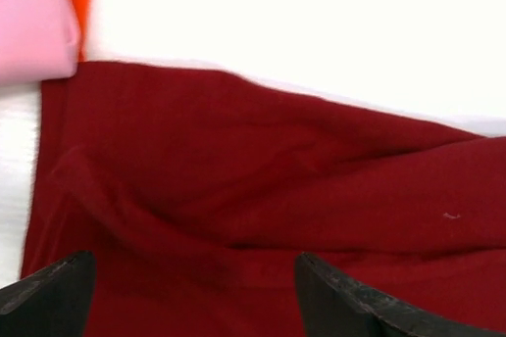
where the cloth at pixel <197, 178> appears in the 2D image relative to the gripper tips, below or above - Above.
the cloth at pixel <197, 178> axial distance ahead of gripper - 5.8 centimetres.
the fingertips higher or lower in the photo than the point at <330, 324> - Higher.
